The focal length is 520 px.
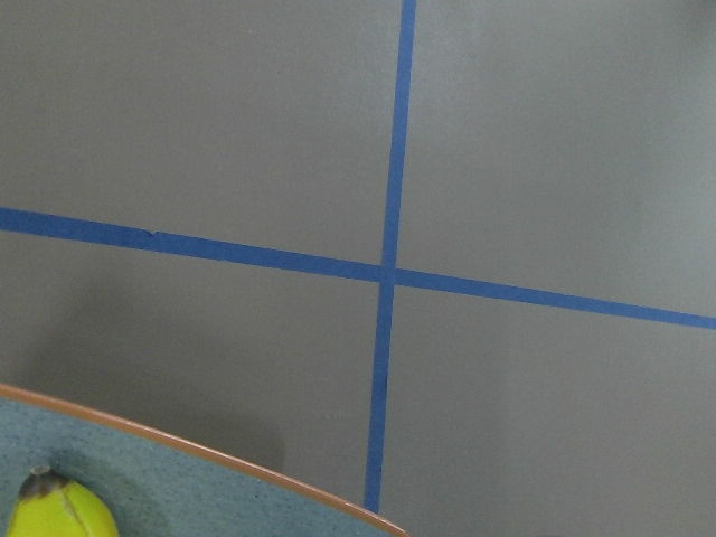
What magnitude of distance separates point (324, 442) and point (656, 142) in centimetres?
36.8

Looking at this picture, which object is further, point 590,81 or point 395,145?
point 590,81

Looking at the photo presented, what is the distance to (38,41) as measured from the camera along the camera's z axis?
0.24m

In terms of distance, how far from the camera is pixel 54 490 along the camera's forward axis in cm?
17.8

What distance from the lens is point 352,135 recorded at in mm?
309

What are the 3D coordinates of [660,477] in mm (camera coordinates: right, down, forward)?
(238, 163, 407)

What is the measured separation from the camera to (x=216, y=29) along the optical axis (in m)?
0.28

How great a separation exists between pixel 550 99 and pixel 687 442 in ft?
0.98

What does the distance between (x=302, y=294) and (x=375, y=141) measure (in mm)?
104

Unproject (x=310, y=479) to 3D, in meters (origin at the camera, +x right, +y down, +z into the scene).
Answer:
(-0.026, 0.113, 0.281)

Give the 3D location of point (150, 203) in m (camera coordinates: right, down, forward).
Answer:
(-0.102, -0.033, 0.256)

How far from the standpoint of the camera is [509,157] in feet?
1.19

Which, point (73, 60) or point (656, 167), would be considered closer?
point (73, 60)

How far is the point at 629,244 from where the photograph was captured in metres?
0.41

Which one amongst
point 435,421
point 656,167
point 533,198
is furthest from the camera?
point 656,167

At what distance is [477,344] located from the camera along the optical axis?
0.34 meters

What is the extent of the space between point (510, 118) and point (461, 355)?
0.17 m

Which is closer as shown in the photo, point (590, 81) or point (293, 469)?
point (293, 469)

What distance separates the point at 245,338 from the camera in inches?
10.70

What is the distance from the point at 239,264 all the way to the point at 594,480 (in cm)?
29.8

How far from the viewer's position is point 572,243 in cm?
38.3

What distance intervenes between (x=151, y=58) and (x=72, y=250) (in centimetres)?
10.4

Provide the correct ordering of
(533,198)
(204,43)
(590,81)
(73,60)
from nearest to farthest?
(73,60) < (204,43) < (533,198) < (590,81)
